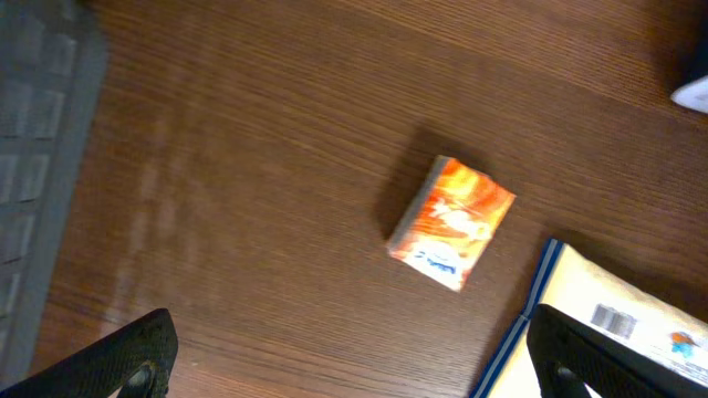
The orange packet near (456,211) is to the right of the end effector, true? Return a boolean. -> True
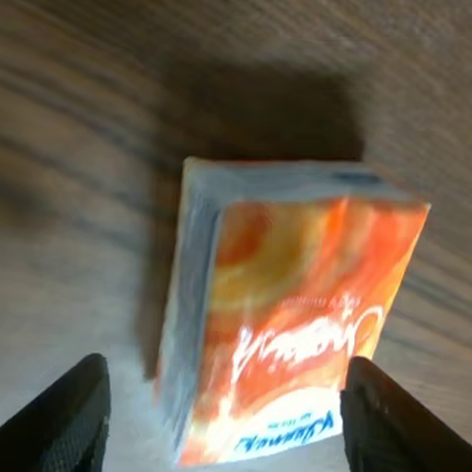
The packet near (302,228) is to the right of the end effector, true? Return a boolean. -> True
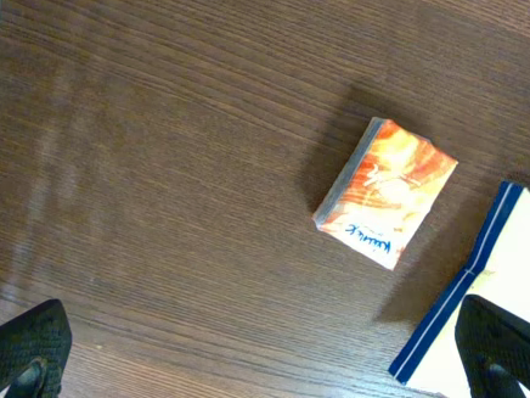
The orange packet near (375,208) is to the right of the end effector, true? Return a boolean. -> True
